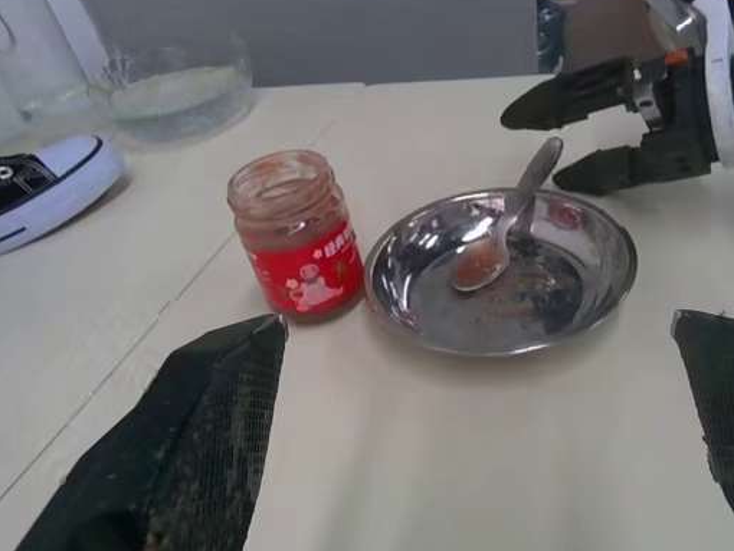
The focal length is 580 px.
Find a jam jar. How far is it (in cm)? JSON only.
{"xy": [298, 233], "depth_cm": 27.6}
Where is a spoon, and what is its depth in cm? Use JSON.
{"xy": [511, 216], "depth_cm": 33.4}
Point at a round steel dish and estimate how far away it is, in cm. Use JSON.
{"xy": [579, 287], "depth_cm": 29.3}
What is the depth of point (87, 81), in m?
0.595
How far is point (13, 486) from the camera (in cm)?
26.1
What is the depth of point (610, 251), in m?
0.293
